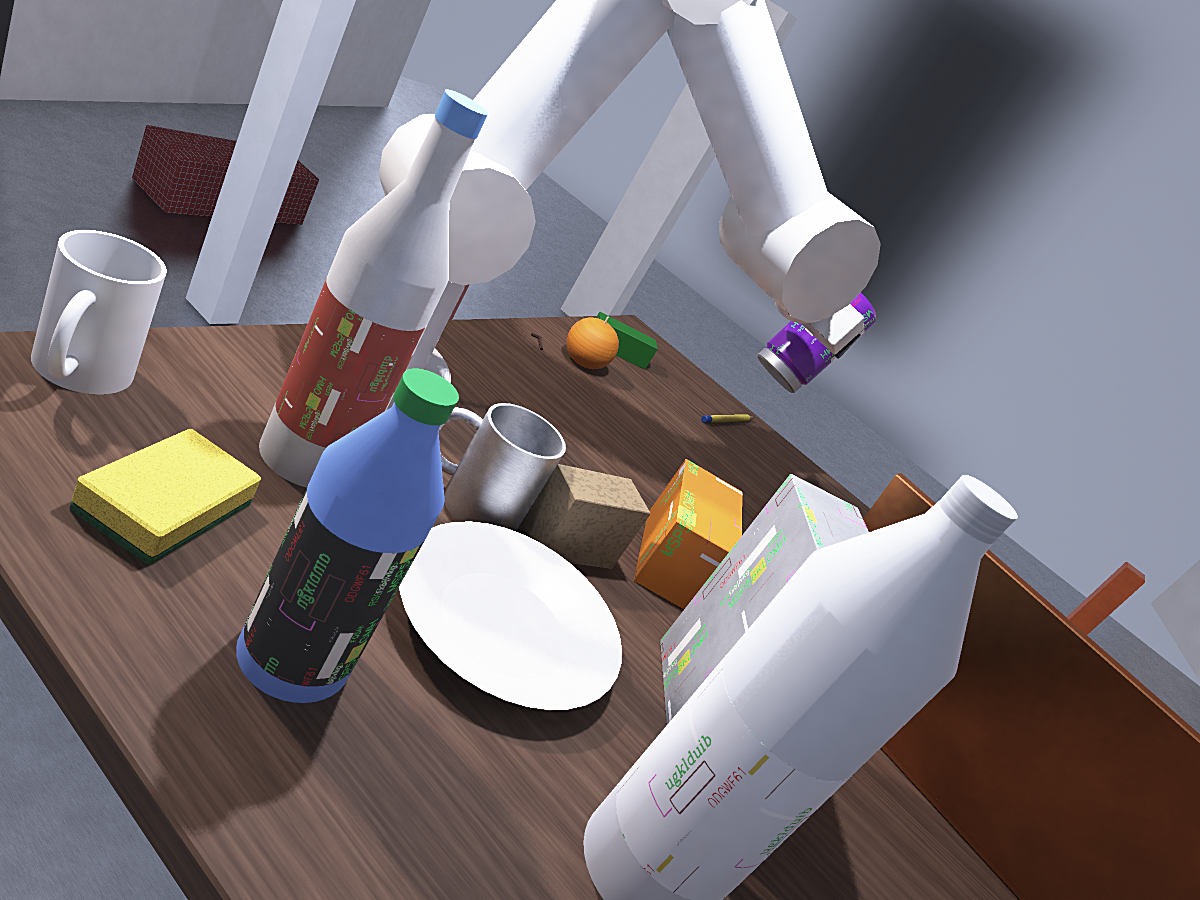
**does the plate at (512, 616) sit further than 0.4 m away from the lens**
yes

**How far from the camera would you say the box at (586, 516) is? In meters, please.**
0.710 m

**Compare pixel (177, 70) with pixel (774, 579): which one is closer to the camera?**
pixel (774, 579)

**distance the plate at (512, 616) and the box at (586, 516)
In meters, please.**
0.111 m

